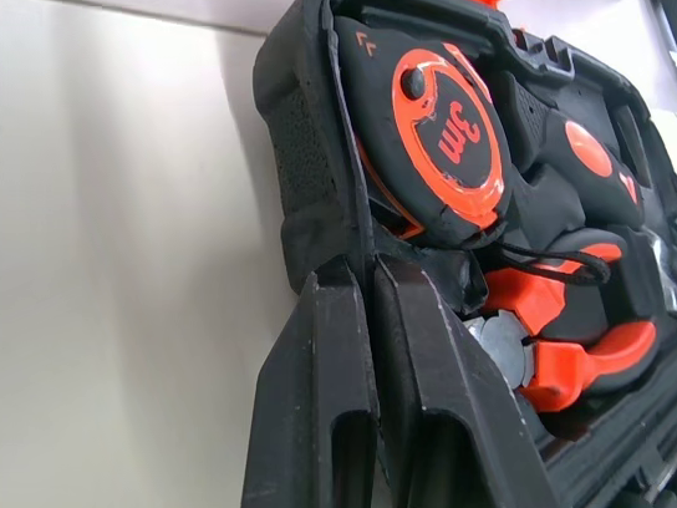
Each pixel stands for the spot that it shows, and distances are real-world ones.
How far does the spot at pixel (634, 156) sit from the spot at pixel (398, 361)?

approx 228 millimeters

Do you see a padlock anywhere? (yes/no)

no

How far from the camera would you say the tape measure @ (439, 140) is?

Close to 118 millimeters.

